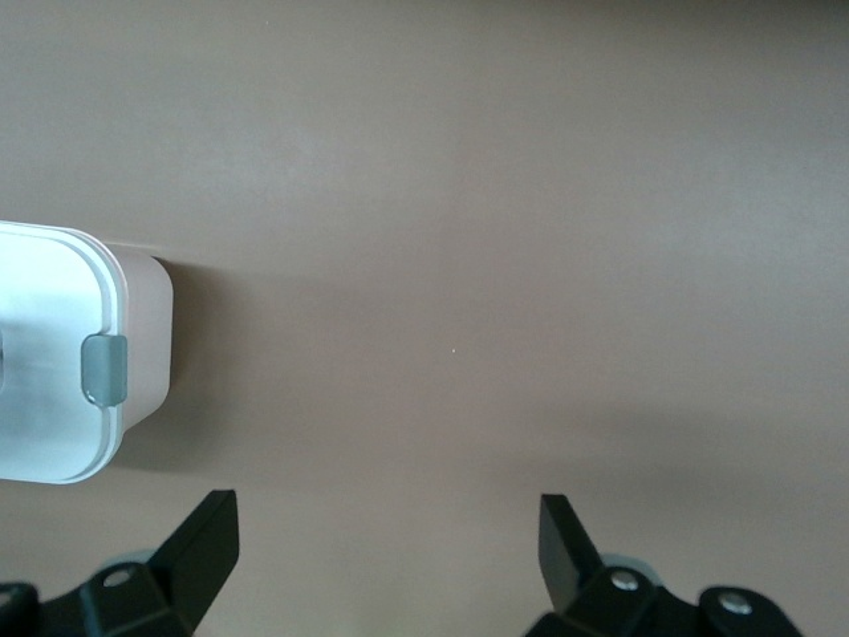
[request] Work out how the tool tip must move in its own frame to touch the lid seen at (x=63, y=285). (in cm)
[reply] 31.1 to the left / 5.7 up / 30.0 forward
